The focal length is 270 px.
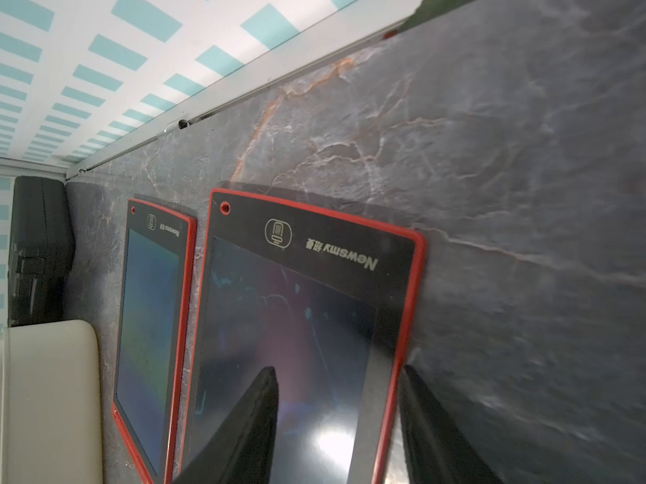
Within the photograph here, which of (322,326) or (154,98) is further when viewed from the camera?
(154,98)

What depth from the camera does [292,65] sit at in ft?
0.551

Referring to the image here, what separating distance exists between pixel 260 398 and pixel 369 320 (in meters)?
0.046

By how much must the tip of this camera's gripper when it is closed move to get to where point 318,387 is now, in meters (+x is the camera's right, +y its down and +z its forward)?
(-0.008, 0.012, 0.026)

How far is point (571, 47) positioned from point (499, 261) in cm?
5.7

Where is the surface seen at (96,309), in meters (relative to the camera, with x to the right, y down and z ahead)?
(-0.300, 0.084, 0.382)

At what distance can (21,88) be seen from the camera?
0.949ft

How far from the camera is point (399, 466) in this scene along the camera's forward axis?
99 millimetres

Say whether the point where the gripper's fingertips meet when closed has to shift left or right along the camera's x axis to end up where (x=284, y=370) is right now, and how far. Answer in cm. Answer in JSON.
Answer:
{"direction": "left", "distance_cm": 2.5}

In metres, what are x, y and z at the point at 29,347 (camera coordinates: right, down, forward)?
(-0.327, 0.110, 0.326)

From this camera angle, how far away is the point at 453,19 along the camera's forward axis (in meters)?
0.087

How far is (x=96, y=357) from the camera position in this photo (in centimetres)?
36.9

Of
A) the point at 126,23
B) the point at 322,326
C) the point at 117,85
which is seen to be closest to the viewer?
the point at 322,326

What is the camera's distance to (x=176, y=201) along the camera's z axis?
227 millimetres

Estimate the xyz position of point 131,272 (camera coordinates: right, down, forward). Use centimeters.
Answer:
(-19.0, 2.8, 28.3)

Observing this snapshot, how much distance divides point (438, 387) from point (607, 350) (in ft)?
0.150

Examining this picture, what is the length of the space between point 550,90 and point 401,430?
112mm

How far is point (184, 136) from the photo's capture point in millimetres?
220

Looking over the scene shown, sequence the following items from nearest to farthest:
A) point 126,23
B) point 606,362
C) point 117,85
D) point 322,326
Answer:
point 606,362, point 322,326, point 126,23, point 117,85

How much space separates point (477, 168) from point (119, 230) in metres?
0.373

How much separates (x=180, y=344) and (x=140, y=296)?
8.6cm

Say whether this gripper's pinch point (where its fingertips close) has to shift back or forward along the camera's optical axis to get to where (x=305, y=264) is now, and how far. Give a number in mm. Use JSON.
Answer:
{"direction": "forward", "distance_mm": 32}

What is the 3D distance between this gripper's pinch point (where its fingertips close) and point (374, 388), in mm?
16

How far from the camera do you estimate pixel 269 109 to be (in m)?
0.150

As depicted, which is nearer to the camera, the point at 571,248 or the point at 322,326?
the point at 571,248

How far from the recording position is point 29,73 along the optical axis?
25.9cm
